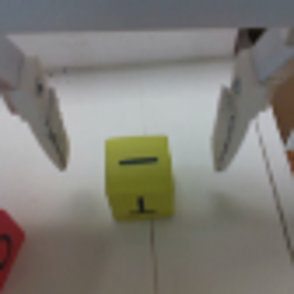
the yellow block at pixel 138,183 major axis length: 1.8 inches.
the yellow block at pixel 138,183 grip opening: 1.3 inches.
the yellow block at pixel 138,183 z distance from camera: 7.3 inches.
